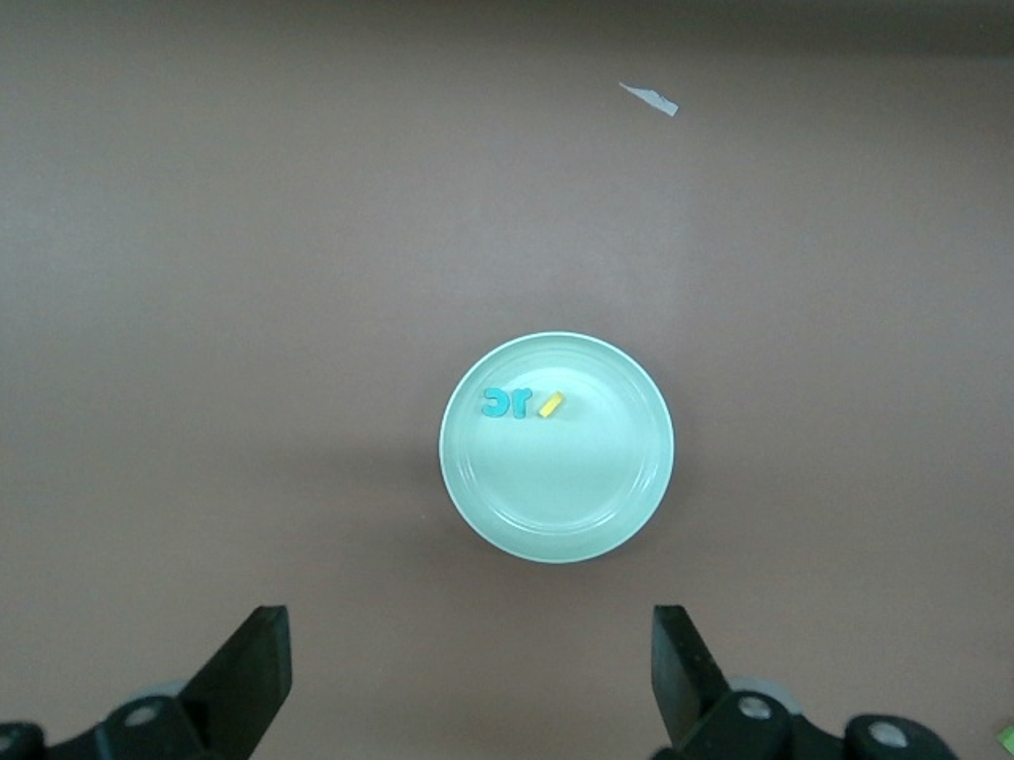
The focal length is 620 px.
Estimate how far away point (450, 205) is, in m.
0.534
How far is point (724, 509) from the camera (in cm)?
54.4
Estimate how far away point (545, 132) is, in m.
0.528
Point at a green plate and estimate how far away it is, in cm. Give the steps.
Pixel: (558, 483)
Edge pixels: (474, 366), (638, 529)
Span in pixels = √((638 - 474)² + (529 - 366)²) = 231 px
Actual span ≈ 19.7 cm
Distance = focal length · actual span / span in pixels = 620 · 19.7 / 231 = 52.9 cm
